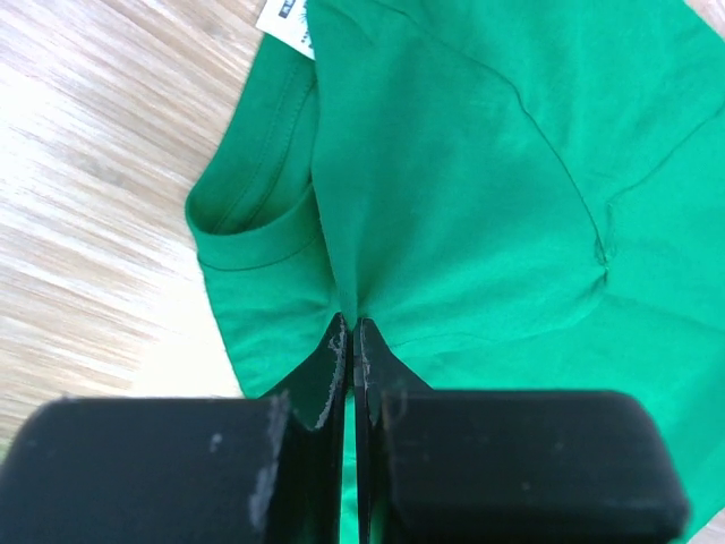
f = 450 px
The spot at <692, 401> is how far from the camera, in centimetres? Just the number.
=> 33.5
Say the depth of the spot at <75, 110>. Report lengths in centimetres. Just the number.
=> 16.1
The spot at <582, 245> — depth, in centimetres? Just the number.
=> 24.2
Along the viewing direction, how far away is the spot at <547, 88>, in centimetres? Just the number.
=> 20.6
